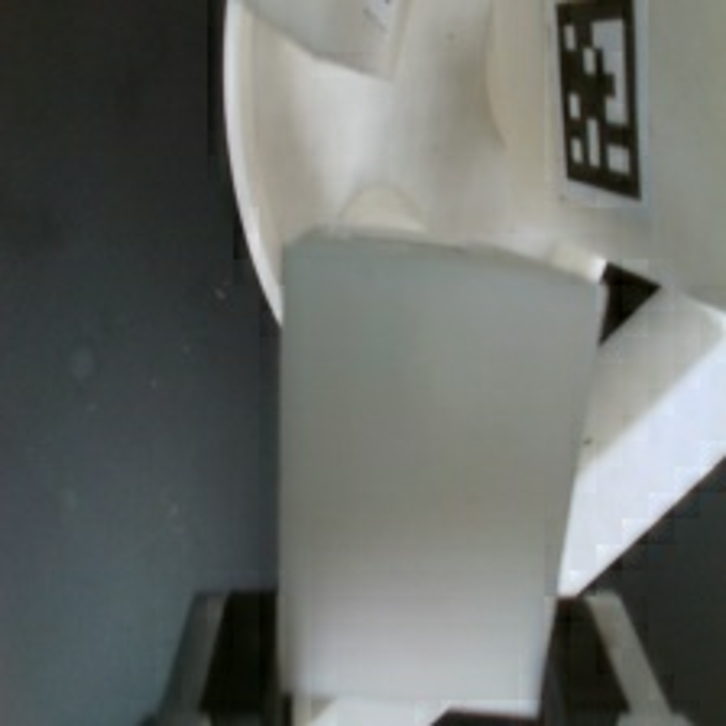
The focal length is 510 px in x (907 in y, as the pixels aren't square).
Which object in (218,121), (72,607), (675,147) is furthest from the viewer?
(72,607)

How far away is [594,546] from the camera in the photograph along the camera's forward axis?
149mm

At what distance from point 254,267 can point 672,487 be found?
0.13m

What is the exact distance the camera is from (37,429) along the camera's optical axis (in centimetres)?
16.6

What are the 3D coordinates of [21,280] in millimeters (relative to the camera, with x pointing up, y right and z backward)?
(13, -106, -157)

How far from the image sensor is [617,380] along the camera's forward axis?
155 mm

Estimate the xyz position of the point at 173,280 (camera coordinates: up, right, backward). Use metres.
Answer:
(0.013, -0.061, -0.159)

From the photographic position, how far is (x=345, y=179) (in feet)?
0.48

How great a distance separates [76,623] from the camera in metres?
0.18

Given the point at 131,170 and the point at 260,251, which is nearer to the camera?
the point at 260,251

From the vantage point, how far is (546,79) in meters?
0.11

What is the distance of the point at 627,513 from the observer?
0.15 meters

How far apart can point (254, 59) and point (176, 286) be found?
53 mm

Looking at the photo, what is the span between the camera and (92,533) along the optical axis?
17.4 centimetres

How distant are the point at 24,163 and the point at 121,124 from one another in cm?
3.0

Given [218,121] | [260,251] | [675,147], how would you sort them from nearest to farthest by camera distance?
1. [675,147]
2. [260,251]
3. [218,121]

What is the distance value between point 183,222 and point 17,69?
0.05m

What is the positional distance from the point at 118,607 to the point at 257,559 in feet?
0.16

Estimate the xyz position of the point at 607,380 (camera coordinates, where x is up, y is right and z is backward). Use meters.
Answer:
(-0.004, 0.073, -0.157)

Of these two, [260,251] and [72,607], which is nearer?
[260,251]

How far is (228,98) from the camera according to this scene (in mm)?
120

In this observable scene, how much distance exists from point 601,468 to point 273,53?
11.1 centimetres
